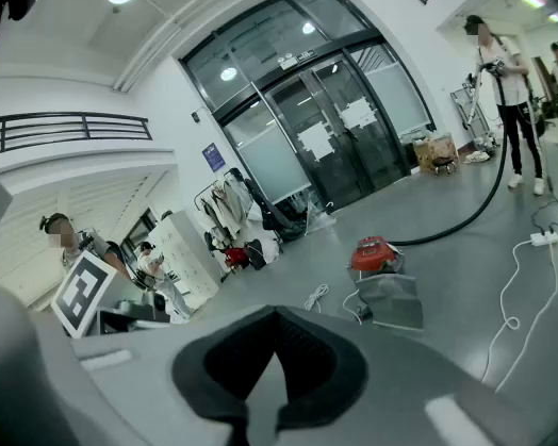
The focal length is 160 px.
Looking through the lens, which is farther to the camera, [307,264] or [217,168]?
[217,168]

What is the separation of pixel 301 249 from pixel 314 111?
7.594 feet

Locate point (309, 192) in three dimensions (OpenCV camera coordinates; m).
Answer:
(0.582, -0.594, 3.037)

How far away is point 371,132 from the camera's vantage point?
2.385m

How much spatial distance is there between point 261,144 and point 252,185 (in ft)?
2.817

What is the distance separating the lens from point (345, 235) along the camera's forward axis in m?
1.932

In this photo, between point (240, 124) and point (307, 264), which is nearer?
point (307, 264)

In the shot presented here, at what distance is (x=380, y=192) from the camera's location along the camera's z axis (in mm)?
2528

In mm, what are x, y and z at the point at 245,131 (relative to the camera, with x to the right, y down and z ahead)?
(-614, -1701, 2730)

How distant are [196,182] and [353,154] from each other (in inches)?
112.66

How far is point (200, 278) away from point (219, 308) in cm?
130.7

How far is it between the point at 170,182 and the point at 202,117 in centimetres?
142.3

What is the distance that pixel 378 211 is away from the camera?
2.002 meters

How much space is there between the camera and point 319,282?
4.665ft

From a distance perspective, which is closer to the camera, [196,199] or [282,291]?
[282,291]

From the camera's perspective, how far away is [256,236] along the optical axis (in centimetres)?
254.6

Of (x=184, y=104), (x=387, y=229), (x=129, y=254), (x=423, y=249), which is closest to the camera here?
(x=423, y=249)

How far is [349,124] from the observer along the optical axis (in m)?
2.400

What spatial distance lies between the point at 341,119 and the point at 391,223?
1.937 m

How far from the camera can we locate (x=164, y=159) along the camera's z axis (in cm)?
245.4

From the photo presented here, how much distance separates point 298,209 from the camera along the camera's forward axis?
3.287 metres

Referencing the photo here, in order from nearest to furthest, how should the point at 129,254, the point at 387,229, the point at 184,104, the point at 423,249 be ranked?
the point at 423,249
the point at 387,229
the point at 184,104
the point at 129,254

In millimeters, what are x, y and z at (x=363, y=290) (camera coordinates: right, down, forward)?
(407, 319, 689)
